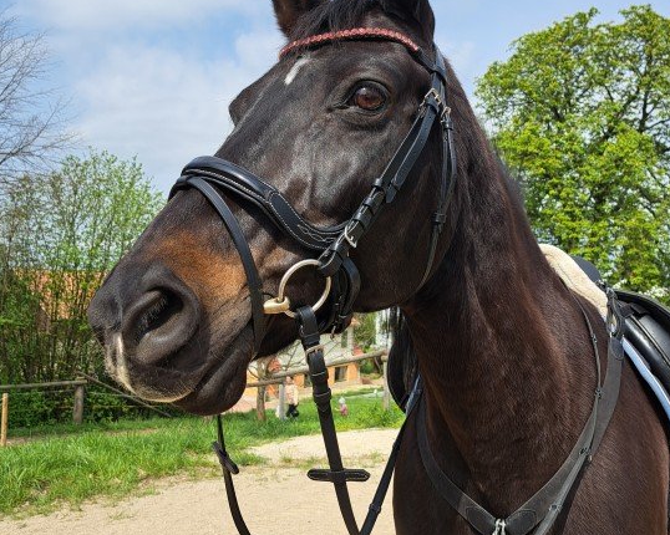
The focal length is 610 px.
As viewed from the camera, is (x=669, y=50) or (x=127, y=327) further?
(x=669, y=50)

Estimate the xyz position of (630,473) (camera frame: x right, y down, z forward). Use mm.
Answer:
(1001, 697, 2066)

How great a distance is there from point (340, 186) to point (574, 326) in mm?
1234

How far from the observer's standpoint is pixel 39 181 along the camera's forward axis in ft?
57.8

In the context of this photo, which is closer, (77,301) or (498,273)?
(498,273)

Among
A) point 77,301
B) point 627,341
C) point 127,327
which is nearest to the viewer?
point 127,327

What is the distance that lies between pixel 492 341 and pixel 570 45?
2499 centimetres

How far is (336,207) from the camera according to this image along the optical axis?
160 cm

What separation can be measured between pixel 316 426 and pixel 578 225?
12042mm

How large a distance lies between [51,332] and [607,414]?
1931cm

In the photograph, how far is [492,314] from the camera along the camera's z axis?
198 cm

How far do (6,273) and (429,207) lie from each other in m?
19.3

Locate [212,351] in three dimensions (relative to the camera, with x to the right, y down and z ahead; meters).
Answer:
(-0.29, 0.20, 1.42)

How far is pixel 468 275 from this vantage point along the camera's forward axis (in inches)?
76.5

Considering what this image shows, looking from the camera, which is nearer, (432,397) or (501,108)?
(432,397)

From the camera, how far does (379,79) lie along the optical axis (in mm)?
1675

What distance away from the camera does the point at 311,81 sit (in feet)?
5.52

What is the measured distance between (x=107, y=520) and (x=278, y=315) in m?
6.11

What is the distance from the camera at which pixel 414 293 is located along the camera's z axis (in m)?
1.76

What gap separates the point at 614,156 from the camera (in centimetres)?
2063

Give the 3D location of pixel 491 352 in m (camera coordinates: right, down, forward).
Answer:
(0.51, 0.28, 1.97)

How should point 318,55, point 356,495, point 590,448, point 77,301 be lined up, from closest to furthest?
point 318,55 → point 590,448 → point 356,495 → point 77,301

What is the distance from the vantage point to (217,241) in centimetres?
146
